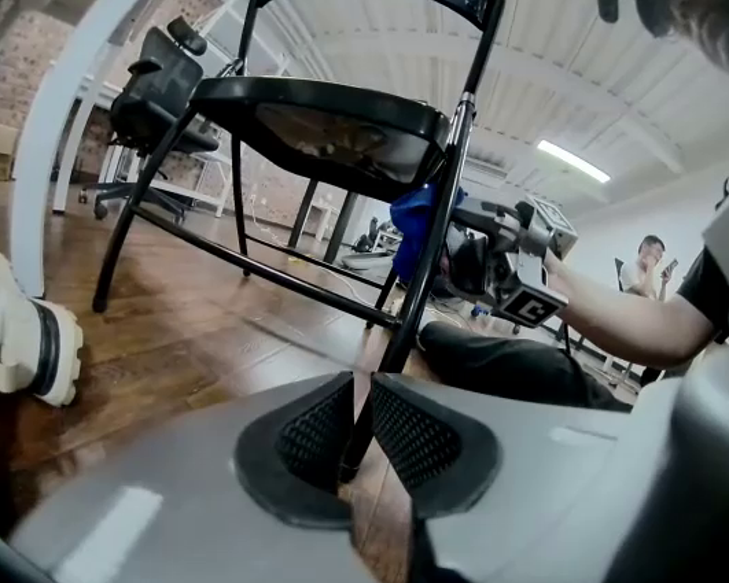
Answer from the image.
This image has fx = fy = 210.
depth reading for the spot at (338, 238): 148.3 cm
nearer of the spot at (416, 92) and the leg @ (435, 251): The leg @ (435, 251)
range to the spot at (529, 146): 263.3 cm
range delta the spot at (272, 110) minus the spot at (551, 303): 6.1 cm
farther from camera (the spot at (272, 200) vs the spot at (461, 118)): The spot at (272, 200)
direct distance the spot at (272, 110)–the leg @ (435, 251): 31.7 cm
